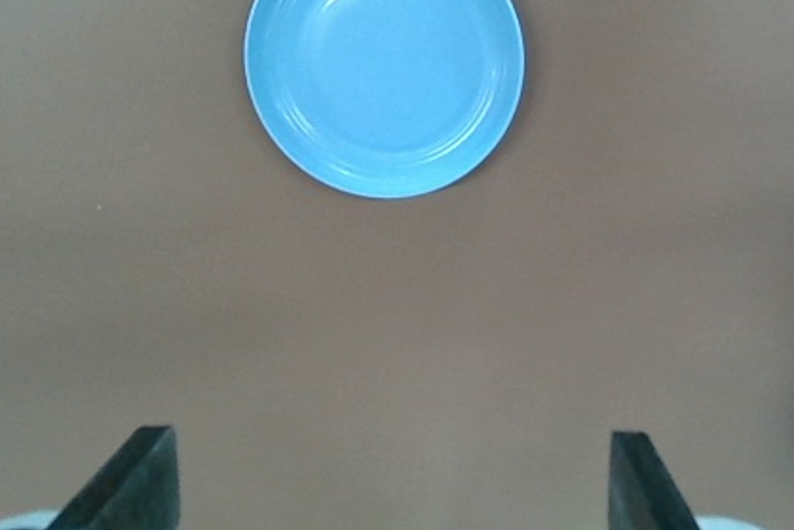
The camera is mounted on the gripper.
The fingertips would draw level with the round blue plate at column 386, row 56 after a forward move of 0.392 m.
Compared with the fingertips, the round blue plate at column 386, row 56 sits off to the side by 0.031 m left.
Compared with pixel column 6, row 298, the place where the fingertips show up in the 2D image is lower.
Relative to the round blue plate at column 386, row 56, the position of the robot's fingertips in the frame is lower.
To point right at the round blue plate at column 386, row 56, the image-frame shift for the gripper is up.
